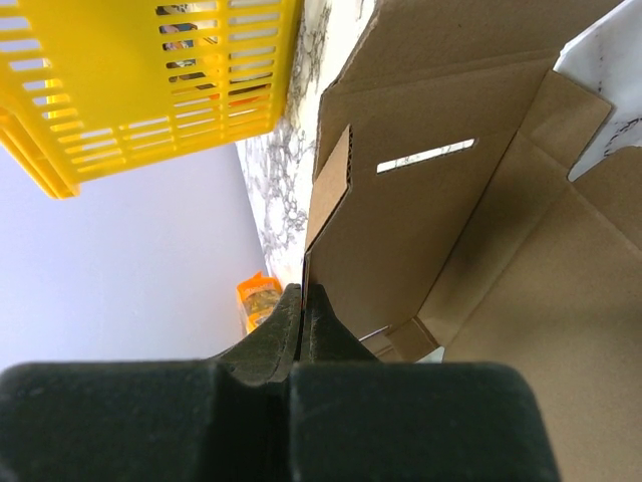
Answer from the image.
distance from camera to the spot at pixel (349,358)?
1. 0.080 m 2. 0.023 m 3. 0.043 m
1.
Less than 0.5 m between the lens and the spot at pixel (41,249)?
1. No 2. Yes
1.
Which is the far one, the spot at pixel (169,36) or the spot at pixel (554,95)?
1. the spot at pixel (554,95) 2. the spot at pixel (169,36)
2.
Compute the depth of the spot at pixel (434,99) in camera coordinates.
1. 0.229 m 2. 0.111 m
2.
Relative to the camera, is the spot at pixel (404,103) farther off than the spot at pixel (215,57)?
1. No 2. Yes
1.
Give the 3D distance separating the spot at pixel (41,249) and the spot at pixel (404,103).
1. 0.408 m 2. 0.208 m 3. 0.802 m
3.
